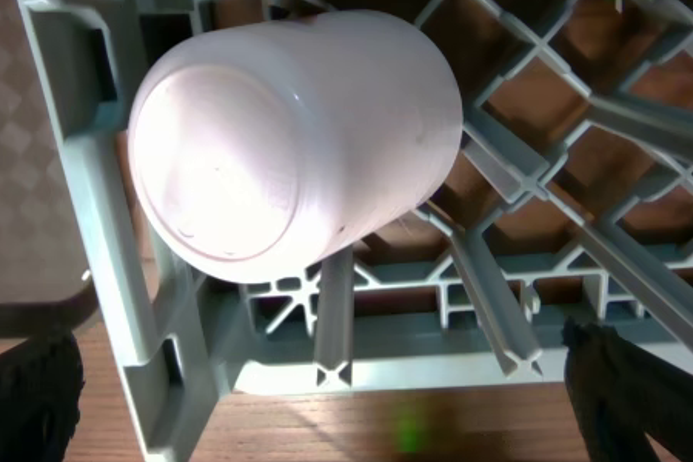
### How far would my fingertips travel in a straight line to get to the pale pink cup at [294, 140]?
4.3 centimetres

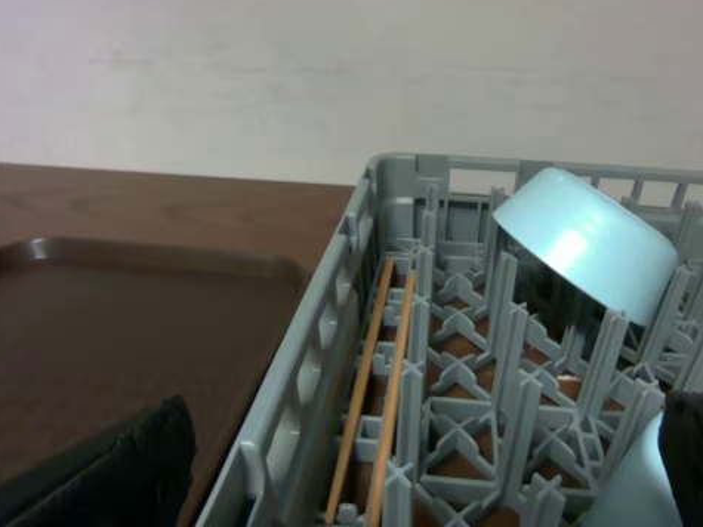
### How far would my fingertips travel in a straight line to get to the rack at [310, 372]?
14.3 centimetres

